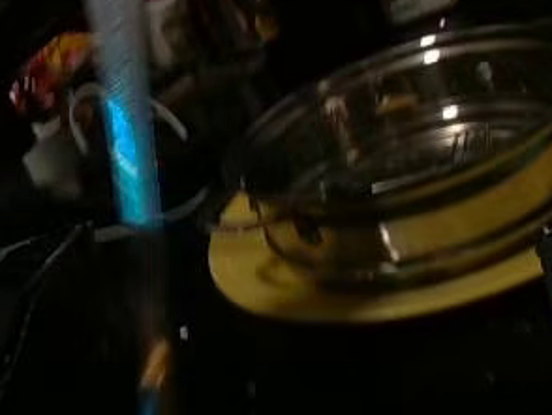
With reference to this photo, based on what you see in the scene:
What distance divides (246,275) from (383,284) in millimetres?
78

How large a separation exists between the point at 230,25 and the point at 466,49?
300 mm

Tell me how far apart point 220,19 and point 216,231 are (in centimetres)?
28.4

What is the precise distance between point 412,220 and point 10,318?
0.693ft

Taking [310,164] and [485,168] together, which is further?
[310,164]

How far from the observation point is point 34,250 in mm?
92

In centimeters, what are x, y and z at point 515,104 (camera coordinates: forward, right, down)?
(35.5, 11.0, -4.8)

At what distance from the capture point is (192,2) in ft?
2.072

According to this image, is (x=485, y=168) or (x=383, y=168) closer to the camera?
(x=485, y=168)

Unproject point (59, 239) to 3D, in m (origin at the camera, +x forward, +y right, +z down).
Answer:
(0.095, -0.027, 0.004)

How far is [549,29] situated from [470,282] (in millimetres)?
133

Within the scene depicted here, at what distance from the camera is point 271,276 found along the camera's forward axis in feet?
1.123

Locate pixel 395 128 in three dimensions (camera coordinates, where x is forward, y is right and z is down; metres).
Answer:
(0.385, 0.060, -0.040)

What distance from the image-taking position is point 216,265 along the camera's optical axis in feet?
1.206

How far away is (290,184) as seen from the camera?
37.3 centimetres

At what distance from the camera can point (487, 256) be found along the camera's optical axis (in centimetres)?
28.0

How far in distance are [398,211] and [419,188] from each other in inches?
0.49

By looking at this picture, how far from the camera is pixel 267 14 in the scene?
0.626m

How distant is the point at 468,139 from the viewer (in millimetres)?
363

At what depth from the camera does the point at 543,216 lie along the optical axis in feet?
0.922
